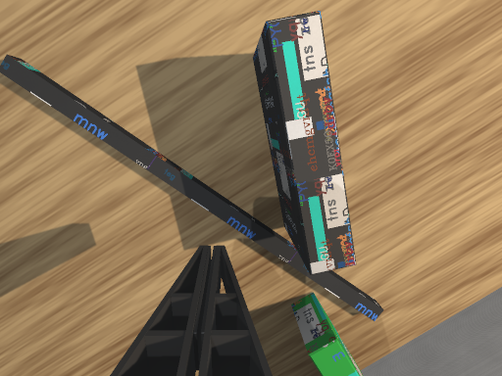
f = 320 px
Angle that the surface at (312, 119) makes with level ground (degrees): 0 degrees
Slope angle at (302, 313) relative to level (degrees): 90 degrees
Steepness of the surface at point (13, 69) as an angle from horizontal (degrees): 0 degrees
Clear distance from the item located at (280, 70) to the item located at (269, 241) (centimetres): 0.6 centimetres
